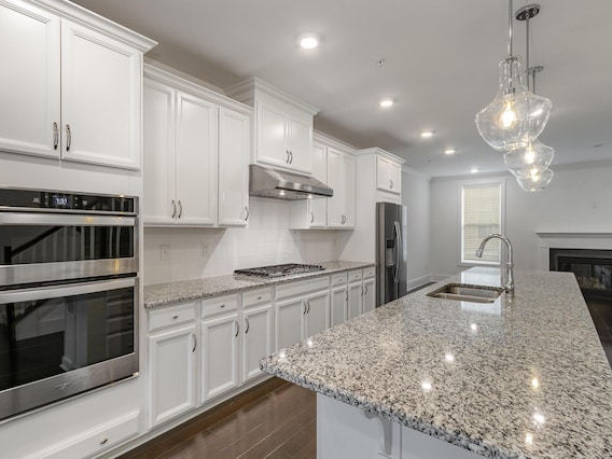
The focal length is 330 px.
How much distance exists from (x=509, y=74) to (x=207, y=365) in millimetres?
2714

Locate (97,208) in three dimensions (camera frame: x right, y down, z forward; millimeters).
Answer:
(-1142, -115, 1759)

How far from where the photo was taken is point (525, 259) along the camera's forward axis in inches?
280

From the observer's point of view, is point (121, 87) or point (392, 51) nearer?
point (121, 87)

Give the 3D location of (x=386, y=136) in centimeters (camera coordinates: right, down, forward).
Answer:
(115, -134, 470)

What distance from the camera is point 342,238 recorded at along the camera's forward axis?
4783mm

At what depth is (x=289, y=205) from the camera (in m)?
3.88

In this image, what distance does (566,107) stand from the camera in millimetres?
3589

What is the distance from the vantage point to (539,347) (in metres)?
1.26

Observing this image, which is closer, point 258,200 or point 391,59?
point 391,59

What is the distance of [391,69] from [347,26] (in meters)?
0.74

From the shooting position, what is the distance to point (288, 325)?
3.05 metres

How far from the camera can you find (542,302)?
2061 millimetres

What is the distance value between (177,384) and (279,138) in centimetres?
228

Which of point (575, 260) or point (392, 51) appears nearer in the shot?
point (392, 51)

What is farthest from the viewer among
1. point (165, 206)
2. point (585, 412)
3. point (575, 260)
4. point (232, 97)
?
point (575, 260)

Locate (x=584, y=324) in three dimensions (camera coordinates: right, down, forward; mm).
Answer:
(1332, 457, 1581)

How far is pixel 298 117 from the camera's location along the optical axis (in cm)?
341

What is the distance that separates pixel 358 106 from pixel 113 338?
3099 millimetres

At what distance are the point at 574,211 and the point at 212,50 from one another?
7485 mm

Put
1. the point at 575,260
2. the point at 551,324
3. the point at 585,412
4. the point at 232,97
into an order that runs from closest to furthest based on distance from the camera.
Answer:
1. the point at 585,412
2. the point at 551,324
3. the point at 232,97
4. the point at 575,260

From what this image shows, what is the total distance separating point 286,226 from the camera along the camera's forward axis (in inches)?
153

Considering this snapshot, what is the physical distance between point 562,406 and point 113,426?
2.13 metres
